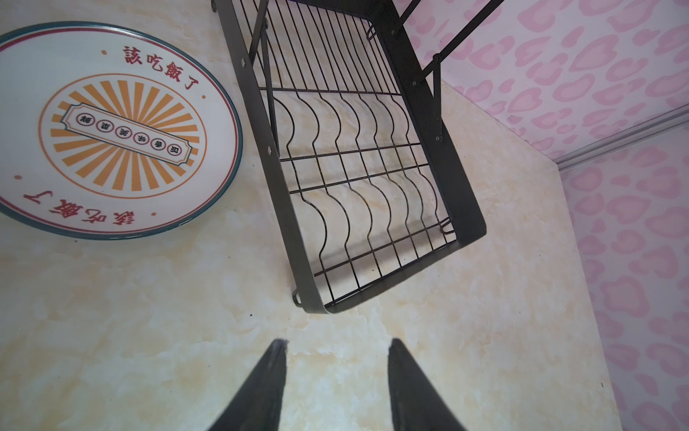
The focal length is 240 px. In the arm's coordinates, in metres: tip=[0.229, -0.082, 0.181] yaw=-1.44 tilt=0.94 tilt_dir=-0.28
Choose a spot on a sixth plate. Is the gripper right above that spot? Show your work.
Sixth plate: pixel (111, 131)
Spot straight below the gripper: (253, 328)
Offset right in the image ≈ -0.147 m
Offset up in the image ≈ 0.164 m
Image right, in the arm's axes = (cos(yaw), sin(yaw)) = (cos(-1.44), sin(-1.44)) = (0.130, -0.991)
Image up, in the arm's axes = (-sin(yaw), cos(yaw)) = (0.991, 0.130)
Move = offset right * image right + offset up * image up = -0.147 * (0.130, -0.991) + 0.164 * (0.991, 0.130) = (0.143, 0.167) m
Goal = tip + move = (0.229, -0.082) + (0.143, 0.167) = (0.372, 0.085) m
Length of the move = sqrt(0.143^2 + 0.167^2) = 0.220 m
Lined up (within 0.02 m)? 0.220 >= 0.02, so no
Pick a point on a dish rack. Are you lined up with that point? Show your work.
Dish rack: pixel (461, 193)
Spot straight below the gripper: (253, 328)
Offset right in the image ≈ 0.278 m
Offset up in the image ≈ 0.172 m
Image right, in the arm's axes = (cos(yaw), sin(yaw)) = (cos(-1.44), sin(-1.44)) = (0.130, -0.991)
Image up, in the arm's axes = (-sin(yaw), cos(yaw)) = (0.991, 0.130)
Move = offset right * image right + offset up * image up = 0.278 * (0.130, -0.991) + 0.172 * (0.991, 0.130) = (0.207, -0.253) m
Goal = tip + move = (0.229, -0.082) + (0.207, -0.253) = (0.436, -0.335) m
Length of the move = sqrt(0.207^2 + (-0.253)^2) = 0.327 m
Lined up (within 0.02 m)? 0.327 >= 0.02, so no
